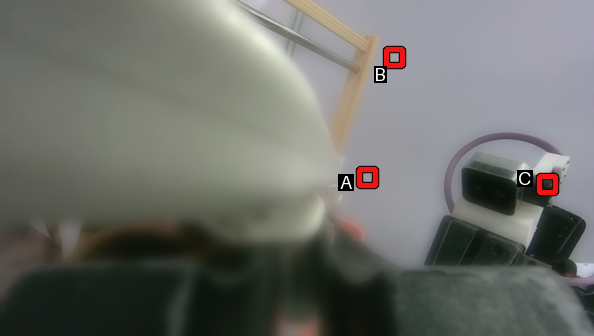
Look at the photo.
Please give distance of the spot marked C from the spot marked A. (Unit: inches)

Approx. 24 inches.

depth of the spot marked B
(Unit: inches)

Approx. 30 inches.

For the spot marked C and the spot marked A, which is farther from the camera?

The spot marked A.

